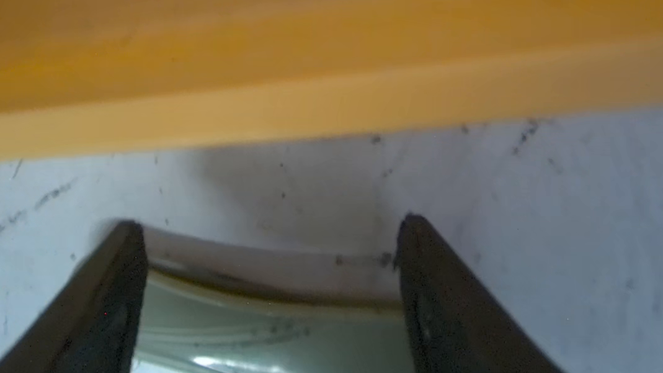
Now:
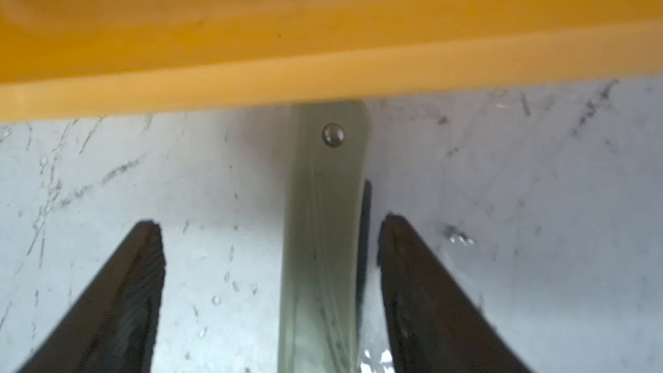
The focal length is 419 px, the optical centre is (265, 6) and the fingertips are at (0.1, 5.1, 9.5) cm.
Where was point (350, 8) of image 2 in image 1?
[277, 21]
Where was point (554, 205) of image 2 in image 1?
[497, 229]
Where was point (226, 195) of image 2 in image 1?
[157, 220]
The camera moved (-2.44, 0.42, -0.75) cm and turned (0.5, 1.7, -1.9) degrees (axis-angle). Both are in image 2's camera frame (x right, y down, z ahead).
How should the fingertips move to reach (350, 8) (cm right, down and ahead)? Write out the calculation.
Match in image 1: (277, 21)
Lens distortion: small
With the camera's turn undone = (277, 21) rotated by (-0.5, -1.7, 1.9) degrees = (264, 25)
Disparity in x = 264 - 350 = -86 px
Pixels from centre = 264 - 265 = -1 px
Depth = (focal length × move right - pixels from centre × move ahead) / disparity = (419 × (-2.44) - (-1) × (-0.75)) / (-86) = (-1022.36 - 0.75) / (-86) = -1023.11 / (-86) = 11.9 cm
Right of the camera = (x - centre x) × depth / focal length = (350 - 265) × 11.9 / 419 = 2.4 cm
Down from the camera = (y - centre y) × depth / focal length = (8 - 6) × 11.9 / 419 = 0.1 cm
Offset = (right, down, depth) - fingertips = (2.4, 0.1, 11.9) - (0.1, 5.1, 9.5) = (2.3, -5.0, 2.4) cm
Between the fingers? no
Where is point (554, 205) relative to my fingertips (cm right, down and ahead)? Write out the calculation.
Match in image 1: (497, 229)
Lens distortion: small
With the camera's turn undone = (497, 229) rotated by (-0.5, -1.7, 1.9) degrees = (475, 238)
Disparity in x = 475 - 554 = -79 px
Pixels from centre = 475 - 265 = 210 px
Depth = (focal length × move right - pixels from centre × move ahead) / disparity = (419 × (-2.44) - 210 × (-0.75)) / (-79) = (-1022.36 - (-157.5)) / (-79) = -864.86 / (-79) = 10.9 cm
Right of the camera ≈ 7.6 cm
Down from the camera ≈ 4.8 cm
Offset = (right, down, depth) - fingertips = (7.6, 4.8, 10.9) - (0.1, 5.1, 9.5) = (7.5, -0.3, 1.4) cm
Between the fingers? no
